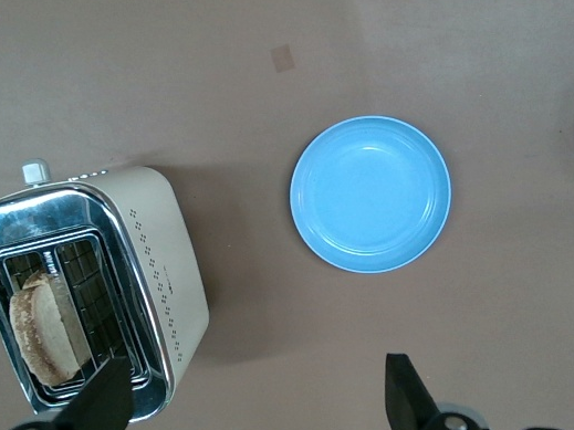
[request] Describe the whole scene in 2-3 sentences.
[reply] A cream and chrome toaster is on the left, with a slice of bread sticking out of one slot. An empty round blue plate lies to the right on a plain brownish-grey surface. Dark gripper fingers poke in from the bottom edge.
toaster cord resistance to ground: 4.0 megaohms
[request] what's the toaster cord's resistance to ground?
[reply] 4.0 megaohms
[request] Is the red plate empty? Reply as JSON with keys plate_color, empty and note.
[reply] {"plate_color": "blue", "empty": true, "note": "the plate is blue, not red"}
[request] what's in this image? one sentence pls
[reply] A toaster with a slice of bread in it and a blue plate sit on a plain brownish-grey surface, with dark gripper fingers at the bottom edge.
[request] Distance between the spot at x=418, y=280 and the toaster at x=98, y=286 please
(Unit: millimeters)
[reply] About 394 mm
